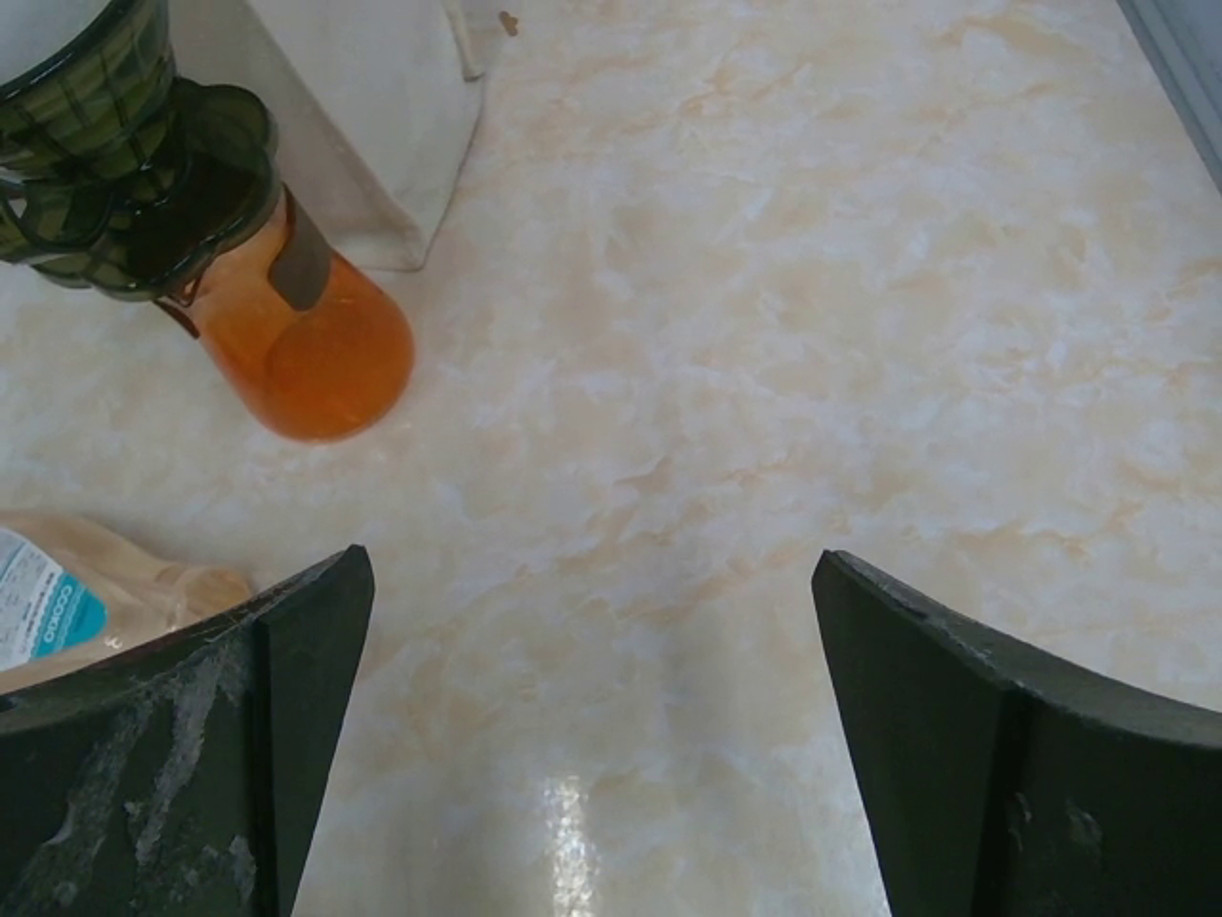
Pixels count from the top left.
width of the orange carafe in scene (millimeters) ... 76
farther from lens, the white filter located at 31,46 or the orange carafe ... orange carafe
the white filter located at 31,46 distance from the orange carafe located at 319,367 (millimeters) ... 162
